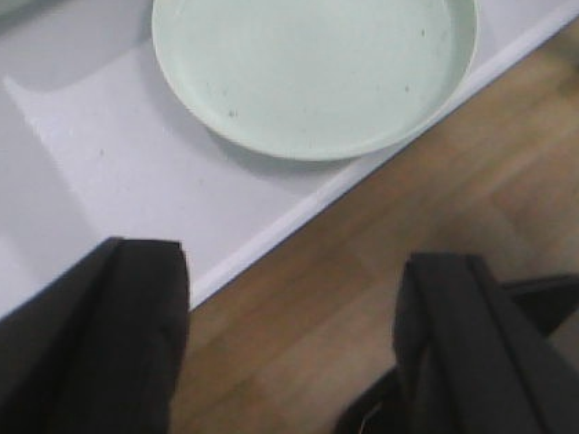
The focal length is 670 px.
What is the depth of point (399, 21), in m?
0.402
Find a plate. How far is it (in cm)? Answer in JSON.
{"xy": [315, 15], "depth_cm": 40.5}
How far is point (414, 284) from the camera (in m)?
0.107
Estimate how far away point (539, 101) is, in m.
1.222
